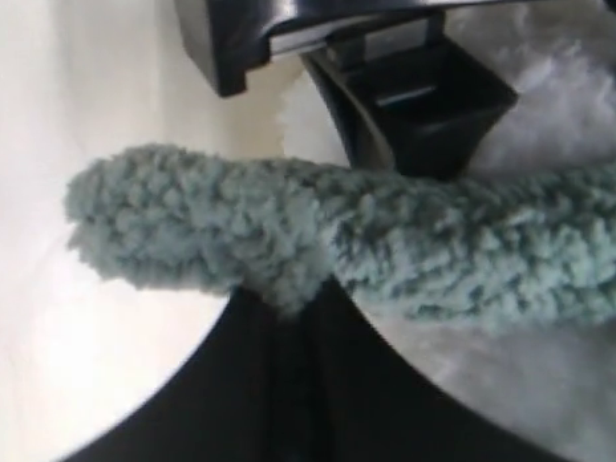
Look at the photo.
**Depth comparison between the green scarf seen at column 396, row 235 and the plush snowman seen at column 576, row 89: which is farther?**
the plush snowman

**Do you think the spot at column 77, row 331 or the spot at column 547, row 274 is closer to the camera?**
the spot at column 547, row 274

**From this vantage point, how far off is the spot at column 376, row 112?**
12.5 centimetres

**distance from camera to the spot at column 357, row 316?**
10.0 centimetres

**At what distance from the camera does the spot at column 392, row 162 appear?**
12.5 centimetres

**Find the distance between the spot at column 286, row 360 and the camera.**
10.3 centimetres

